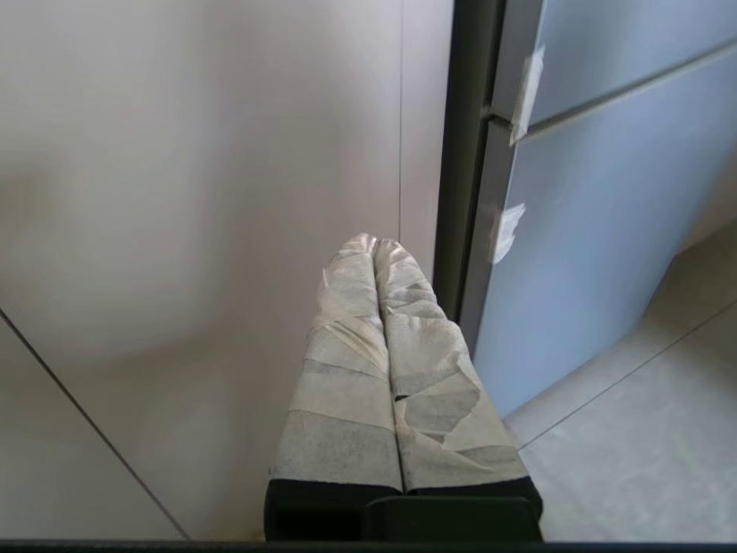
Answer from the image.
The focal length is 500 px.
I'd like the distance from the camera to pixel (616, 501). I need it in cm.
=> Roughly 107.1 centimeters
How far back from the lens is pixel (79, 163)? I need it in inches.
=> Roughly 15.8 inches
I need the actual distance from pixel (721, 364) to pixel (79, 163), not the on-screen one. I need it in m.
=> Roughly 1.445 meters
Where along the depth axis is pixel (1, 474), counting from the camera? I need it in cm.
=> Roughly 54.3 centimeters
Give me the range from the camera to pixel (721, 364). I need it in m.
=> Roughly 1.296 meters
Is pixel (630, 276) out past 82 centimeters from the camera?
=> Yep
